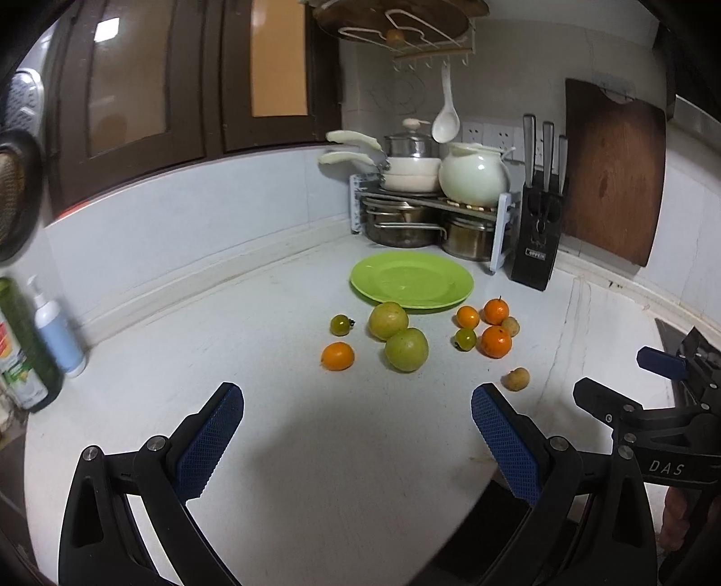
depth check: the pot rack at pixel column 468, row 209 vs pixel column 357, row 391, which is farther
pot rack at pixel column 468, row 209
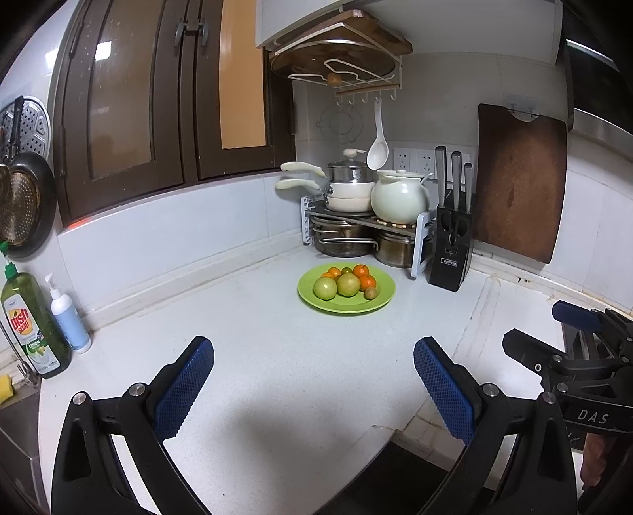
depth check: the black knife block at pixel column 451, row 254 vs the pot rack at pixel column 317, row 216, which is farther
pot rack
